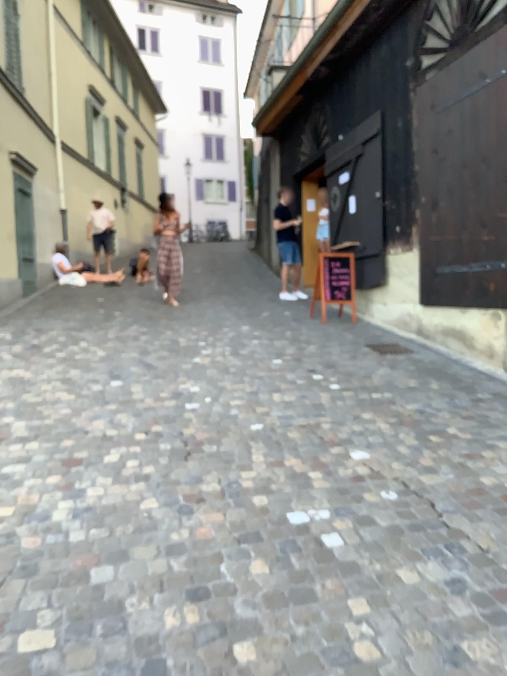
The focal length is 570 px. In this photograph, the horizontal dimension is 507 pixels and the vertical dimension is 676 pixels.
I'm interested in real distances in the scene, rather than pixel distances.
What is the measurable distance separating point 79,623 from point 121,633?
15 centimetres

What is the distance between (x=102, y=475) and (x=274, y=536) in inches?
40.7

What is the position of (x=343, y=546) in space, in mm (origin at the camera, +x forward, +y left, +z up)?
(2340, -372, -884)

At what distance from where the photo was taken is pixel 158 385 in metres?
4.58

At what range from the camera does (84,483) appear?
2.87 meters

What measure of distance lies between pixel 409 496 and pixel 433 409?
1.40 metres

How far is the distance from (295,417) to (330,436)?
39cm

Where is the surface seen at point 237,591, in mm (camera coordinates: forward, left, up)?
(2053, 53, -937)

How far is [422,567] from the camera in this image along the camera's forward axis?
220 cm

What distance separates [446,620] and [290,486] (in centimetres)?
108

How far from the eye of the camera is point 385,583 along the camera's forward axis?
6.90 ft

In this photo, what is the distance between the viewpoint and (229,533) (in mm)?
2430

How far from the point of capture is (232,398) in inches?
168

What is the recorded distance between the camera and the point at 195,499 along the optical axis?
2723mm

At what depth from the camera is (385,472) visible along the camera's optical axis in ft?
9.92

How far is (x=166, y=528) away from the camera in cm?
246

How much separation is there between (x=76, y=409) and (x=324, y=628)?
2614mm

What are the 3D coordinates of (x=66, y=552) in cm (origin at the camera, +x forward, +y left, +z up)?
(228, 74, -88)
